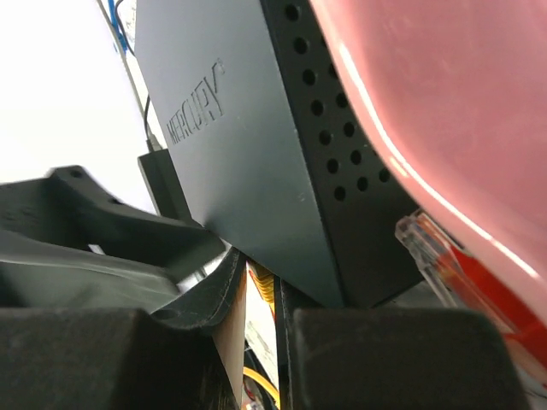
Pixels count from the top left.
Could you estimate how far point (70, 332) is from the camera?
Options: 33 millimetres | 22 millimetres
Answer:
33 millimetres
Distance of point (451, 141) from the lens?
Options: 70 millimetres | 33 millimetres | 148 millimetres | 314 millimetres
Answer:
33 millimetres
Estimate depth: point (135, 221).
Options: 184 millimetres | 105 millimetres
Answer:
184 millimetres
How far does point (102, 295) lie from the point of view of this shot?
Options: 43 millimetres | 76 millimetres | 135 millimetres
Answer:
135 millimetres
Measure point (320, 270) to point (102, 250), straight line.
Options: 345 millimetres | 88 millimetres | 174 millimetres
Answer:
174 millimetres
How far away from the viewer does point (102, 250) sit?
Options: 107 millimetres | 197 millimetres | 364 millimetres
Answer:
197 millimetres
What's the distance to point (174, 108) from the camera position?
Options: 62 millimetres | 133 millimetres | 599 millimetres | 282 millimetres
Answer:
133 millimetres
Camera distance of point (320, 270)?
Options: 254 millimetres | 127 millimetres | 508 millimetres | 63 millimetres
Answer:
63 millimetres
